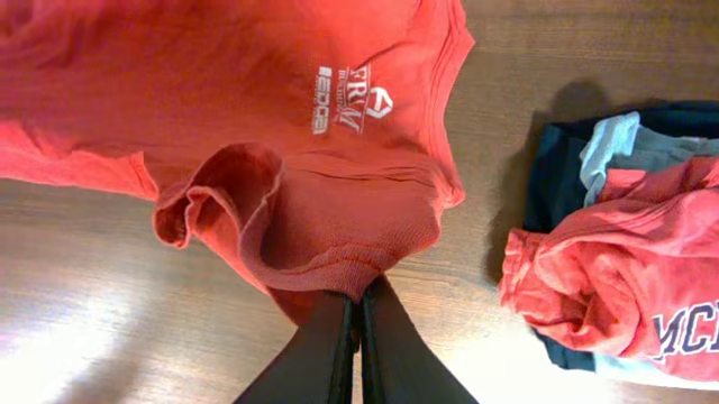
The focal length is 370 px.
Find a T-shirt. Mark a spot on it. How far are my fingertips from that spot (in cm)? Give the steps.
Where the fingertips would meet: at (355, 334), depth ~ 9.5 cm
T-shirt: at (610, 281), depth ~ 30.8 cm
Ahead = object depth - fingertip depth = 30.8 - 9.5 = 21.3 cm
Right of the fingertips ~ 21.7 cm
Down from the fingertips ~ 3.4 cm
Straight-line distance = sqrt(ahead**2 + right**2 + down**2) = sqrt(21.3**2 + 21.7**2 + 3.4**2) = 30.6 cm
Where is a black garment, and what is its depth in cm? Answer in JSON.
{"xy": [677, 119], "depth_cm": 38.3}
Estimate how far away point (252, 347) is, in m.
0.464
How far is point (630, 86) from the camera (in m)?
0.401
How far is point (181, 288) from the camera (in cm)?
47.8
